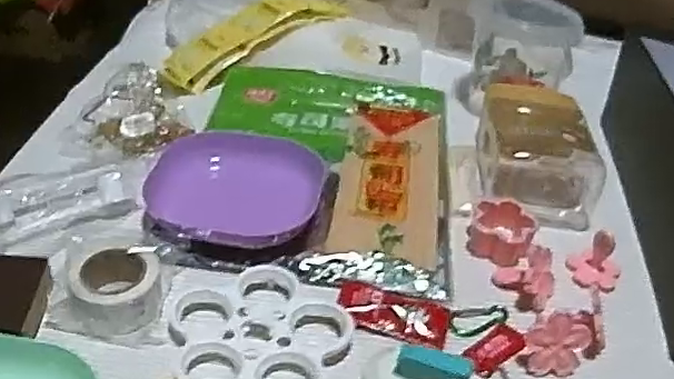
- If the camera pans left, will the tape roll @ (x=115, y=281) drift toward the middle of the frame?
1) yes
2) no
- 1)
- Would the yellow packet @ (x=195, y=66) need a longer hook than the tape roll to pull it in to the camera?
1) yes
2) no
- 1)
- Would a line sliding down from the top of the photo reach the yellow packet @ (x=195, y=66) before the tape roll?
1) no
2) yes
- 2)
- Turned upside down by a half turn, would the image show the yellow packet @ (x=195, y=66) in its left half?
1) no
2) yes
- 1)
